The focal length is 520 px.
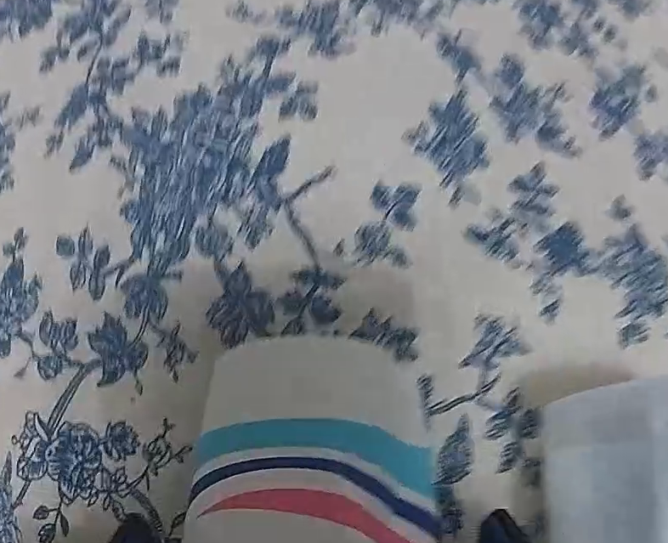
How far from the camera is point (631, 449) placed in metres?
0.10

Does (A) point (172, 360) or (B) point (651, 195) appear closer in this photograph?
(A) point (172, 360)

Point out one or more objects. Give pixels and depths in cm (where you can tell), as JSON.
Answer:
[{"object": "clear plastic cup", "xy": [637, 503]}, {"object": "floral tablecloth", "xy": [183, 172], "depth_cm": 18.1}]

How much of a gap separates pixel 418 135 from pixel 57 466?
0.17 metres

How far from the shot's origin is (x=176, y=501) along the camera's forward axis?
0.439 feet

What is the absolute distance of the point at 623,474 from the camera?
0.335ft

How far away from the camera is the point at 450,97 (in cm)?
20.5

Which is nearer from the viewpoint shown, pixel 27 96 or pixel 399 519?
pixel 399 519

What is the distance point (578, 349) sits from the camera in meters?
0.16

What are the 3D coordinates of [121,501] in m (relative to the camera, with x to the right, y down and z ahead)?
(-0.063, 0.065, 0.132)

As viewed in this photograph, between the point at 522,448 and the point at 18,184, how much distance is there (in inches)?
8.05

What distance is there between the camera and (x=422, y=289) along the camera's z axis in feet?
0.55

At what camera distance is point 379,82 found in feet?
0.68

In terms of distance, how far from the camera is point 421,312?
0.536 feet

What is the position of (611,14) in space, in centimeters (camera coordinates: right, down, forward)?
(16.4, -16.4, 25.7)

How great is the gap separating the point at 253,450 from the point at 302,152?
122mm

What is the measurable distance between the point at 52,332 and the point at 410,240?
0.12 m

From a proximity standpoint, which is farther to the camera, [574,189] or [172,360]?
[574,189]
